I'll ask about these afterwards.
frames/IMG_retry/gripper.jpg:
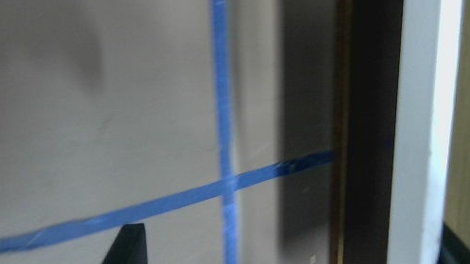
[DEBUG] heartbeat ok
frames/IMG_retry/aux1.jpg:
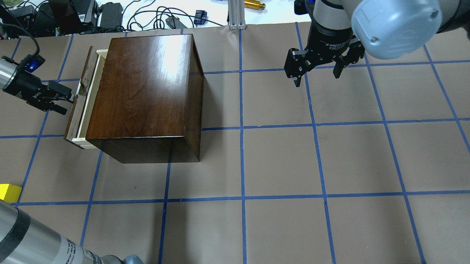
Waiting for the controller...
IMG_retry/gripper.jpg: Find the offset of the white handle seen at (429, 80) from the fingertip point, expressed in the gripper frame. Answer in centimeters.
right by 4.2; up by 5.9; back by 2.7
